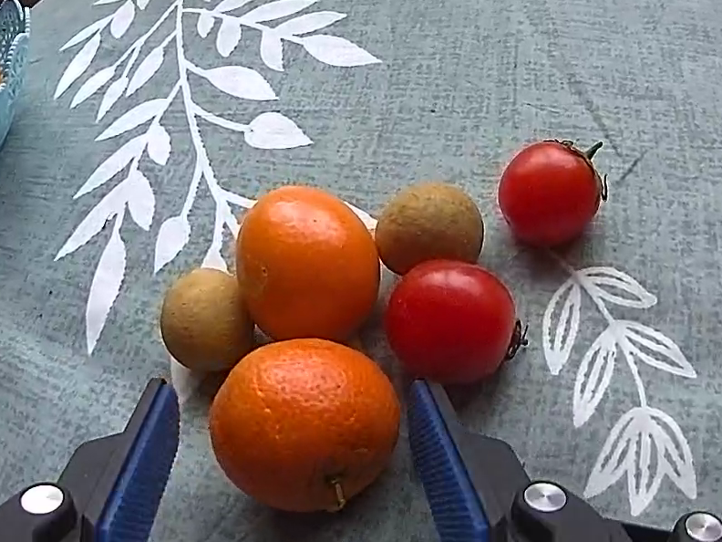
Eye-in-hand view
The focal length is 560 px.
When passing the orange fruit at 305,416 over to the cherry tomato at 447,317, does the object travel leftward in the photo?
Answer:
No.
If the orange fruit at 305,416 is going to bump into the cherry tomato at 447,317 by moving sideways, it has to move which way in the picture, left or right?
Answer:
Right.
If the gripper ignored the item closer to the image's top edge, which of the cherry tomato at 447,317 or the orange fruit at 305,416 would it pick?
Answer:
The orange fruit.
